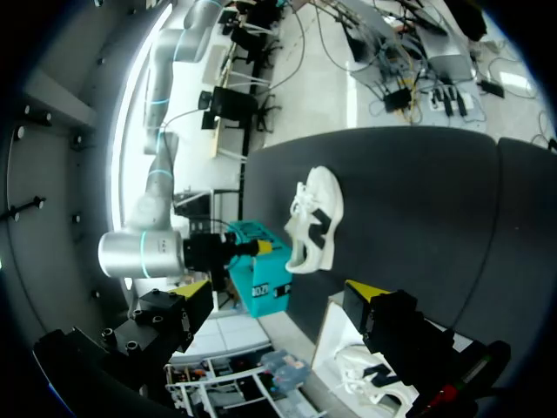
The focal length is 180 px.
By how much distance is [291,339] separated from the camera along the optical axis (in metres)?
2.131

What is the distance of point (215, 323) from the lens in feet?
9.517

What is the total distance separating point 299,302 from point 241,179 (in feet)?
9.945

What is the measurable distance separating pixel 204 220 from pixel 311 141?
269.3cm

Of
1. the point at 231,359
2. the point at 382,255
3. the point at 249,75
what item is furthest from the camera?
the point at 249,75

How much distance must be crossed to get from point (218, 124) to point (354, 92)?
2067 mm

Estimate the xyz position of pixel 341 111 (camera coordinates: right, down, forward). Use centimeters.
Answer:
(51.9, -87.0, 131.2)

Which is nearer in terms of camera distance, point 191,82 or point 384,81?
point 384,81

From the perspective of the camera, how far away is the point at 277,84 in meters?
2.295

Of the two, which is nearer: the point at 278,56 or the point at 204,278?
the point at 278,56

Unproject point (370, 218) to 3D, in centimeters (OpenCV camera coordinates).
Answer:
(20.3, 0.9, 37.9)

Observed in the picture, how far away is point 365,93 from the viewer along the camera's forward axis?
1.002 m

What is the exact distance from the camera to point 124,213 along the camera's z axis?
244.3cm

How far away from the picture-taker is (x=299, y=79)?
1790 millimetres

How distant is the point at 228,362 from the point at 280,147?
127.80 inches

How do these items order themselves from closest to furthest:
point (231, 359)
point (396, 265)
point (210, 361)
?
point (396, 265)
point (210, 361)
point (231, 359)

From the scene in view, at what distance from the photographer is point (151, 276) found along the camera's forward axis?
0.278 metres

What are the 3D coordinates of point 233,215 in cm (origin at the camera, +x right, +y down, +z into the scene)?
(-89.3, 2.3, 348.1)

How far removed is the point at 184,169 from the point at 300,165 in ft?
9.412

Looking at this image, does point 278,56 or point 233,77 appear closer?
point 278,56

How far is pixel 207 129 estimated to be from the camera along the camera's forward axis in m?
2.683

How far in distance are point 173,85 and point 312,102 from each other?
105.50 inches

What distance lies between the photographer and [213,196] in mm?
2939
